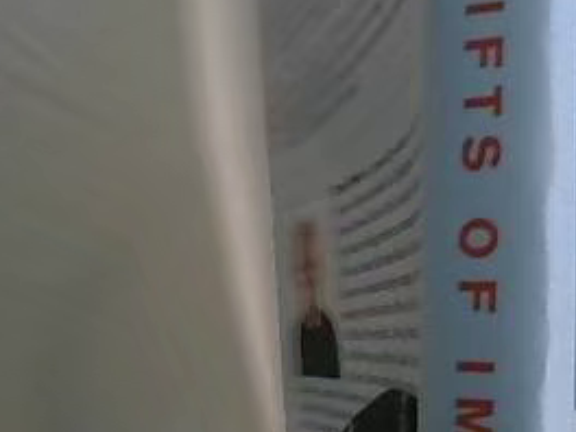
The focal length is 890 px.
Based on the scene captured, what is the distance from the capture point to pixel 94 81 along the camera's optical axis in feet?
0.891

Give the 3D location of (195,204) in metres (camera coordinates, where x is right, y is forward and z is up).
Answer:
(-0.027, 0.275, 0.003)

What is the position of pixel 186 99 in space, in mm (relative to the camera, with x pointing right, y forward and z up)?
(-30, 292, 35)

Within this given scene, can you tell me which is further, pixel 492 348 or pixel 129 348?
pixel 129 348

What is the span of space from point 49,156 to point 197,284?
52 millimetres

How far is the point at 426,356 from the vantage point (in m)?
0.070

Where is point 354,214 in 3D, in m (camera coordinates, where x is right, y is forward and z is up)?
(0.011, 0.148, 0.000)

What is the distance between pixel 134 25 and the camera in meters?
0.293

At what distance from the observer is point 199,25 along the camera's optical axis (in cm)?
31.2

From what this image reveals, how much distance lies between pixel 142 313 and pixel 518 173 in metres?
0.187

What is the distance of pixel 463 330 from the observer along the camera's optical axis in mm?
68

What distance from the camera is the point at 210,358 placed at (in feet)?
0.820

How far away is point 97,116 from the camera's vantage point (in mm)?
266

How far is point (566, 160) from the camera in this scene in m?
0.069

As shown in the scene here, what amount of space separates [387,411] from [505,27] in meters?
0.038

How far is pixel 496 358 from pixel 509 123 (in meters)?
0.018

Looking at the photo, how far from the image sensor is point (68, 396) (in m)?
0.219

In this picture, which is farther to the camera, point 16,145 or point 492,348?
point 16,145

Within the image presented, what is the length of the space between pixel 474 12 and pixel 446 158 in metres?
0.012
